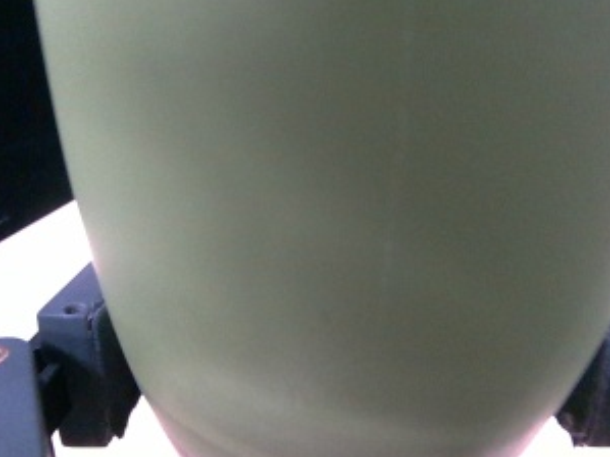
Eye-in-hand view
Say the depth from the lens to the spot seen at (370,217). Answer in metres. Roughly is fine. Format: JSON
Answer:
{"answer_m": 0.04}
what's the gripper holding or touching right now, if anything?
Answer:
looks like a smooth, pale green rounded object
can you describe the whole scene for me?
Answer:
a smooth, dull green object with a rounded, tapering shape fills most of the view, very close to the camera. dark gripper parts show at the lower left and lower right edges. behind it there's a bright white surface, with a black area at the upper left.
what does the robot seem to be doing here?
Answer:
it seems to be grasping or closing in on something, though the wider task isn't clear from this view.
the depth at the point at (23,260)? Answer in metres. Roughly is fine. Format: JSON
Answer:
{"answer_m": 0.39}
